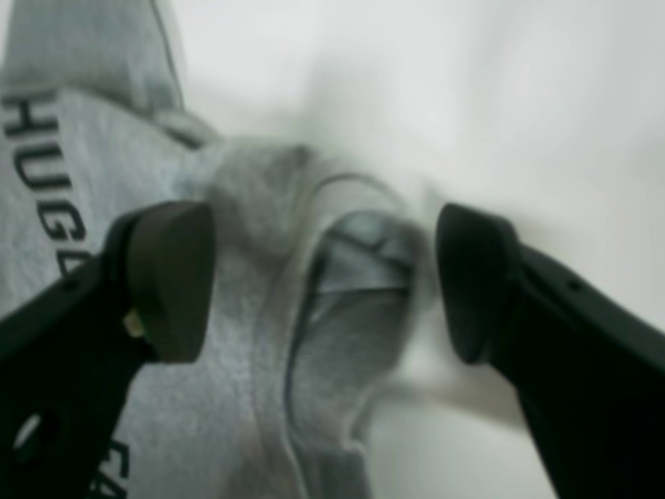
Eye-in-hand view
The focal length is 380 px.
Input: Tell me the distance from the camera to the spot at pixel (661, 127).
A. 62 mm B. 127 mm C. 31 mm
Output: B
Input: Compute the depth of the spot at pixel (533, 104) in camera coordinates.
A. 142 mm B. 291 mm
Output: A
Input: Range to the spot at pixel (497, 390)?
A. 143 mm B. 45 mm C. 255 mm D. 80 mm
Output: A
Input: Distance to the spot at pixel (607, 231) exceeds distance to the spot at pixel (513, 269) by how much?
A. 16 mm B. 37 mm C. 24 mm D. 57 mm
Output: D
